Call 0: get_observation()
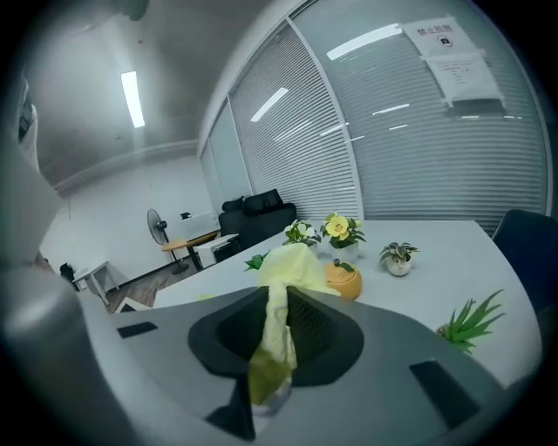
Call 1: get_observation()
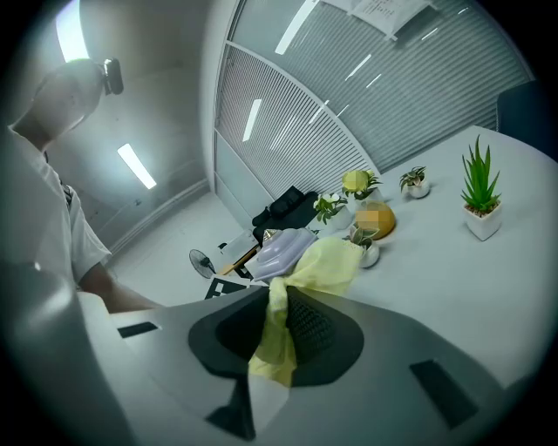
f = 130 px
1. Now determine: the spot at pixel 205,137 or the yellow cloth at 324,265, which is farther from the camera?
spot at pixel 205,137
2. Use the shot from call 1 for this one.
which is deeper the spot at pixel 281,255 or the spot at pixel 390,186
spot at pixel 390,186
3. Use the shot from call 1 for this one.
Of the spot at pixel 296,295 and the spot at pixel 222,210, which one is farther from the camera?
spot at pixel 222,210
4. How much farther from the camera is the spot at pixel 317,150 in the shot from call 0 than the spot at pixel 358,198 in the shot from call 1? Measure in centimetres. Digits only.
38.5
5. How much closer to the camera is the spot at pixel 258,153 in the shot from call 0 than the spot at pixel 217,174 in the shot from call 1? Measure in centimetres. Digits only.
138.8
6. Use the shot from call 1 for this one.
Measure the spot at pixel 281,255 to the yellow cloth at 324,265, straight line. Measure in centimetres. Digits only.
4.2
